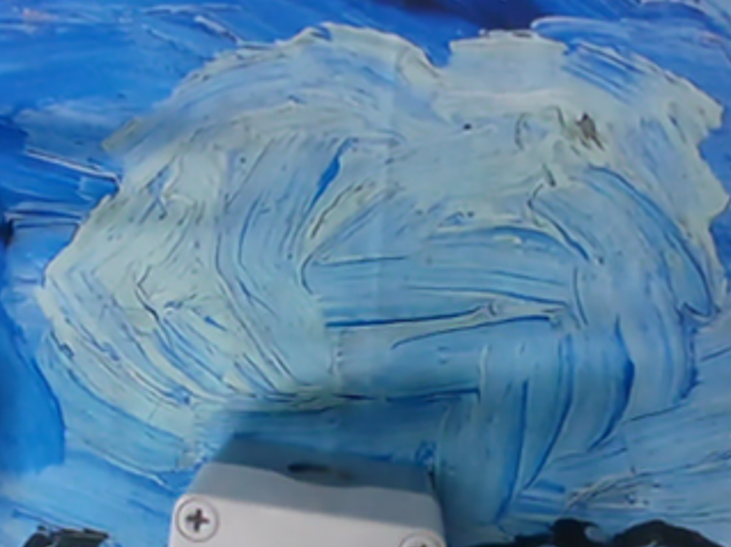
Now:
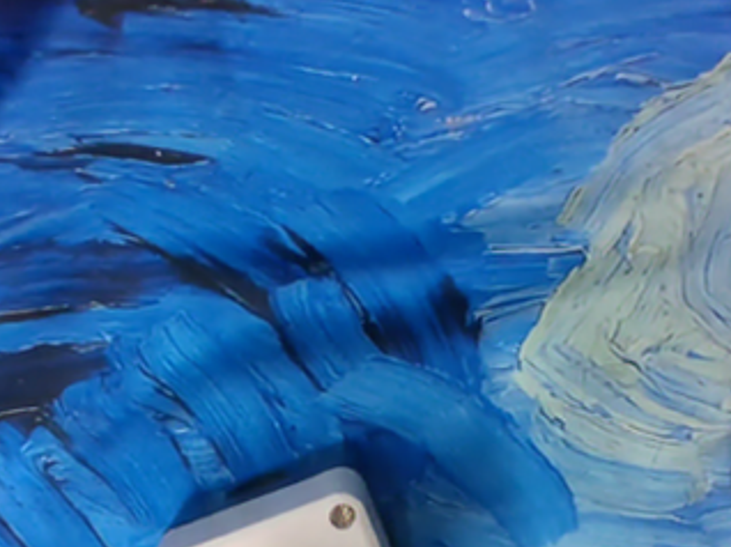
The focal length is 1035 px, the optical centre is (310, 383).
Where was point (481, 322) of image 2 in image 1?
[12, 226]
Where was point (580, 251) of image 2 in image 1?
[113, 180]
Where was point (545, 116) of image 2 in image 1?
[121, 37]
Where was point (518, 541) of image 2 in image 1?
[2, 460]
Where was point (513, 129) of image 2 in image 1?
[85, 41]
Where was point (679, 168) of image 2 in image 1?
[232, 128]
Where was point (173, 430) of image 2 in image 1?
out of view
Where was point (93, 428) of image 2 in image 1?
out of view
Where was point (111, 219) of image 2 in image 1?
out of view
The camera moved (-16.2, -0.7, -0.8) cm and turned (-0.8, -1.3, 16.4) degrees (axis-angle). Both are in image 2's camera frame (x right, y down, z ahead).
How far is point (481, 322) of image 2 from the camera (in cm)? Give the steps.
Same point in image 1: (12, 226)
Lens distortion: small
Without the rotation = (12, 226) rotated by (0.8, 1.3, -16.4) degrees = (3, 299)
Parallax in x = 3 - 481 = -478 px
Pixels from centre = 3 - 310 = -307 px
Depth = (focal length * move right - pixels from centre * move ahead) / parallax = (1035 * (-16.2) - (-307) * (-0.8)) / (-478) = (-16767 - 245.6) / (-478) = -17012.6 / (-478) = 35.6 cm
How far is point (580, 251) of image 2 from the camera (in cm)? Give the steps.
Same point in image 1: (113, 180)
Lens distortion: small
Without the rotation = (113, 180) rotated by (0.8, 1.3, -16.4) degrees = (85, 227)
Parallax in x = 85 - 580 = -495 px
Pixels from centre = 85 - 310 = -225 px
Depth = (focal length * move right - pixels from centre * move ahead) / parallax = (1035 * (-16.2) - (-225) * (-0.8)) / (-495) = (-16767 - 180) / (-495) = -16947 / (-495) = 34.2 cm
